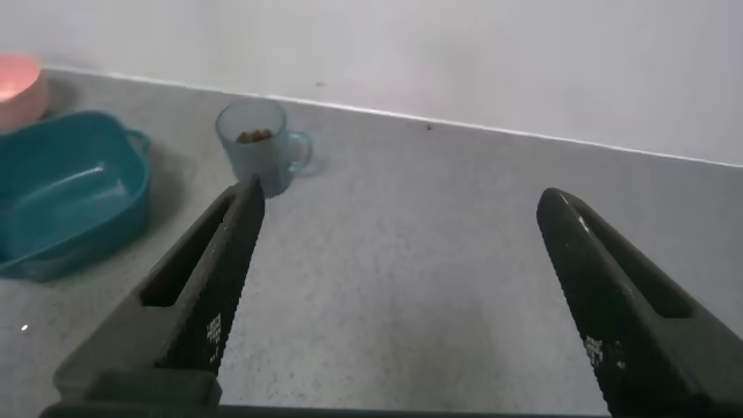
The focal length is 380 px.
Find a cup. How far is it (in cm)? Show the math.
Location: (261, 157)
Edge pixels: (226, 106), (292, 177)
Apparent span = sqrt((292 - 226)^2 + (177 - 106)^2) = 97 px
Physical span ≈ 12.3 cm
Distance = focal length * physical span / apparent span = 380 * 12.3 / 97 = 48.2 cm
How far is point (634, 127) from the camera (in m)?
0.604
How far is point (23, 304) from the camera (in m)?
0.414
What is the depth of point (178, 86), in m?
0.674
